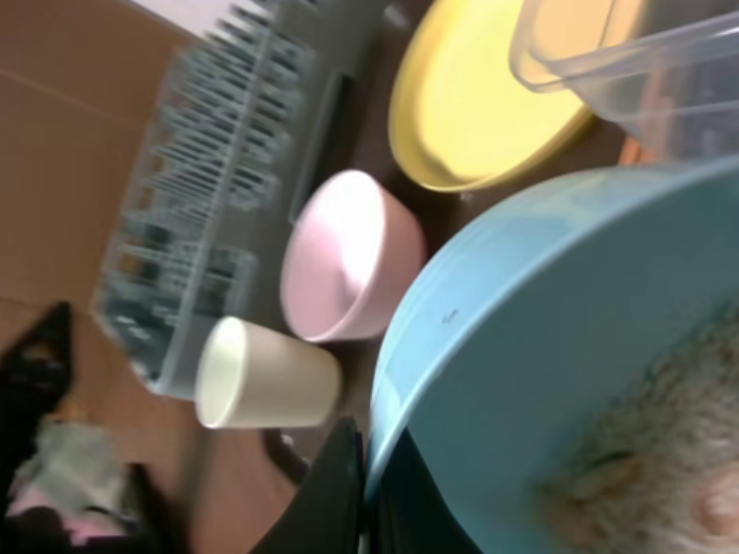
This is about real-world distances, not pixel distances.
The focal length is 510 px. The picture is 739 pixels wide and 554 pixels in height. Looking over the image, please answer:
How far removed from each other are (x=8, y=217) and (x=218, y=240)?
0.703 meters

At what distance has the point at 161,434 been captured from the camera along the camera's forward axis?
670mm

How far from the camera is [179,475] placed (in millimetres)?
575

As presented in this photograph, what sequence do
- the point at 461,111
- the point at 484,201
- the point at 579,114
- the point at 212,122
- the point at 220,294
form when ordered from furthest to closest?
the point at 212,122, the point at 220,294, the point at 461,111, the point at 484,201, the point at 579,114

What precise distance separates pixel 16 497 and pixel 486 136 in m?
0.502

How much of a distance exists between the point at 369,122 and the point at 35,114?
2.492ft

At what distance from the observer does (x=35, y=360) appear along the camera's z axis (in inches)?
17.40

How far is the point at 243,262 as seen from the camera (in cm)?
42.3

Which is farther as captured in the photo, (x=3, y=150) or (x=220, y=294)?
(x=3, y=150)

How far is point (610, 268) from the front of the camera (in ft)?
0.406

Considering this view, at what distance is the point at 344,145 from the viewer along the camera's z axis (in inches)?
18.00

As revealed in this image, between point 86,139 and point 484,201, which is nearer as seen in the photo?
point 484,201

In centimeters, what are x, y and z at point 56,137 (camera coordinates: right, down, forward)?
(-57.0, -25.4, 90.4)

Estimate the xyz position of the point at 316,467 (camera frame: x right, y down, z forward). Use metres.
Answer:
(-0.008, 0.027, 0.073)

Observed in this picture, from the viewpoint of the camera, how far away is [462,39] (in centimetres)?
36.1

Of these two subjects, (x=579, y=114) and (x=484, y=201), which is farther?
(x=484, y=201)

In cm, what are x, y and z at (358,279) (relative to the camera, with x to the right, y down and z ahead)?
(-0.8, 0.2, 38.5)

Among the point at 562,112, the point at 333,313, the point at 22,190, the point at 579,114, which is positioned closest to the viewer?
the point at 579,114

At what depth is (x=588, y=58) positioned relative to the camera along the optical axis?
132mm

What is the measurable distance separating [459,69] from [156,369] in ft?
1.189

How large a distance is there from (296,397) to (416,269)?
4.75 inches

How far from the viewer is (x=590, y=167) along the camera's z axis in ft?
0.815

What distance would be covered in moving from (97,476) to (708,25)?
1.241m
